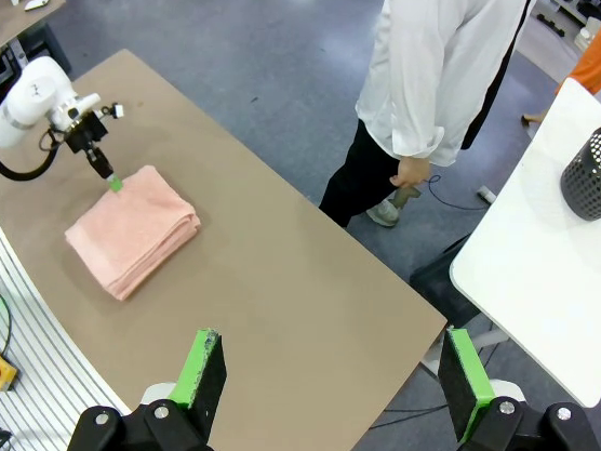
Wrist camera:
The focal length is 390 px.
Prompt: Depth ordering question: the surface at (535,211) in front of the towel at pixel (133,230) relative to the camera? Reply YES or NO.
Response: NO

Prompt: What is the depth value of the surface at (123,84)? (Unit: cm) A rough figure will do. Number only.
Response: 99

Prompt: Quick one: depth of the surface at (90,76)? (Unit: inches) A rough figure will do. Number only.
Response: 39

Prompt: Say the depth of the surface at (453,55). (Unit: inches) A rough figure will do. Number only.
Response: 28

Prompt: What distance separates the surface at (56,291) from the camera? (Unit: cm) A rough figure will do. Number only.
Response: 74

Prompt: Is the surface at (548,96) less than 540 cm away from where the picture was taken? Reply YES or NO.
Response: YES

